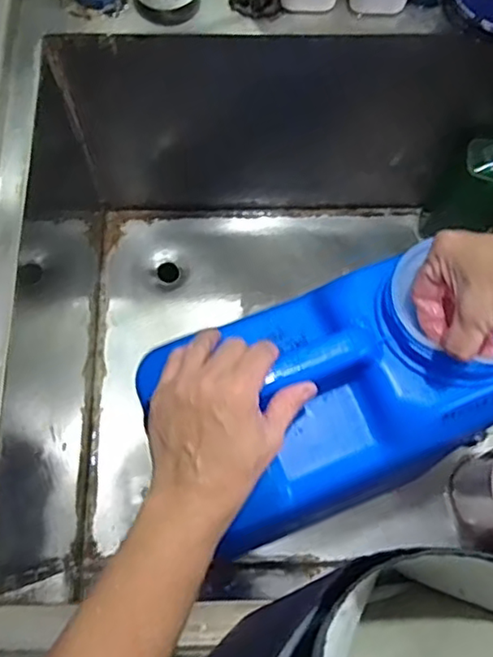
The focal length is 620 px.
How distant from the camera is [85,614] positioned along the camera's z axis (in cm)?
35.5

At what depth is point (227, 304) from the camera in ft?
3.01

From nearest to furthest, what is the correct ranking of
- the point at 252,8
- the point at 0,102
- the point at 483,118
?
the point at 0,102, the point at 252,8, the point at 483,118

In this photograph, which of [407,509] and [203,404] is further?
[407,509]

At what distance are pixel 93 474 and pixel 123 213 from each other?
385 mm

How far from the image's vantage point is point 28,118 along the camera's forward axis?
0.55 metres

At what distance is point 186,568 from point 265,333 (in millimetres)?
221

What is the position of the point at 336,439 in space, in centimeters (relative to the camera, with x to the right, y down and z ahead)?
(7.1, 8.7, 50.1)

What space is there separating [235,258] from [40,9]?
449 millimetres

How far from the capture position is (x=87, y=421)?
0.84 m

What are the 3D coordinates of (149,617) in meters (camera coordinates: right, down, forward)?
(-0.055, 0.160, 0.357)

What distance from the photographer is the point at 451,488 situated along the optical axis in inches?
33.42

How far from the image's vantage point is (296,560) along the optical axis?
81.7 cm

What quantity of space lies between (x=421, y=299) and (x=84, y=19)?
16.62 inches

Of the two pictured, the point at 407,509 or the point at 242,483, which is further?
the point at 407,509

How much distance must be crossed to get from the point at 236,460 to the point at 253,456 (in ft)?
0.04

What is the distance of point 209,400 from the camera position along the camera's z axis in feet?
1.31

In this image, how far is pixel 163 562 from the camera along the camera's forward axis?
37.3cm

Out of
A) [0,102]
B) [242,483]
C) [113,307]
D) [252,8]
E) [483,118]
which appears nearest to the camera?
[242,483]

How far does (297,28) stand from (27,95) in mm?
281

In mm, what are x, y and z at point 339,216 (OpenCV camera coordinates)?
(146, -177, 959)

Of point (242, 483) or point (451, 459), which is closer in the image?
point (242, 483)

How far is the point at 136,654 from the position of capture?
13.48 inches
